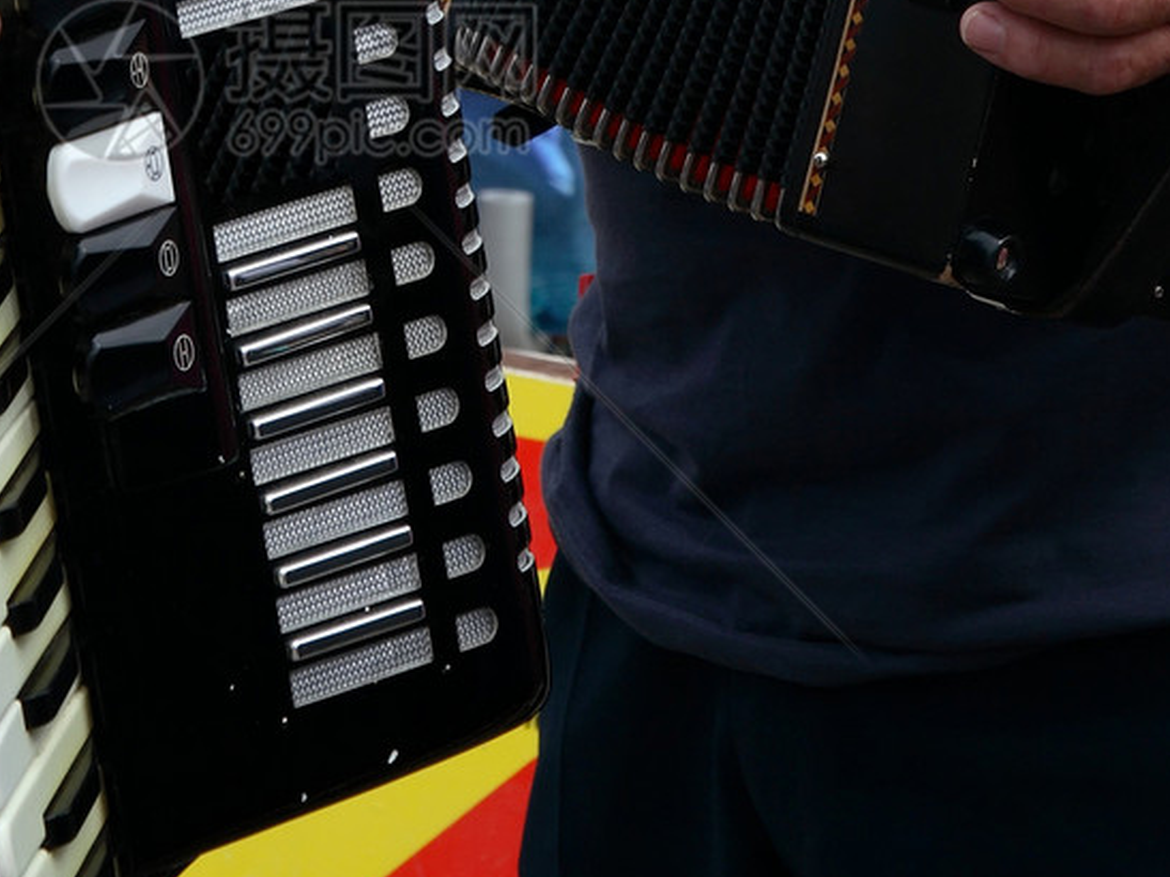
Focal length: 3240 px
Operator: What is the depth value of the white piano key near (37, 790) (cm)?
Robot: 145.5 cm.
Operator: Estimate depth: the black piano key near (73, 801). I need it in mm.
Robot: 1475 mm.
